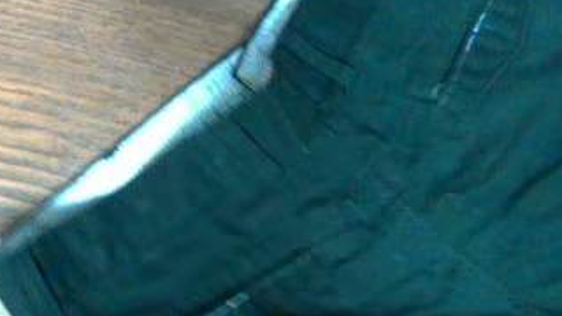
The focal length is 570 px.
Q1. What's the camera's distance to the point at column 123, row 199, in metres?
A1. 0.334 m

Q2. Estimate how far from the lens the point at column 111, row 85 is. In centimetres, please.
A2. 33.9 cm

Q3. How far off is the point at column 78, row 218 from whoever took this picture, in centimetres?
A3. 32.6 cm

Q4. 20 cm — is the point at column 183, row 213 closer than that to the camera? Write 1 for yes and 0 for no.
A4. 0

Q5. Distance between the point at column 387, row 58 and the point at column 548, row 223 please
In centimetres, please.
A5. 14.4 cm

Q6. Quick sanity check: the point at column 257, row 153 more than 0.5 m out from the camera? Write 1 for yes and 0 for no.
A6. 0

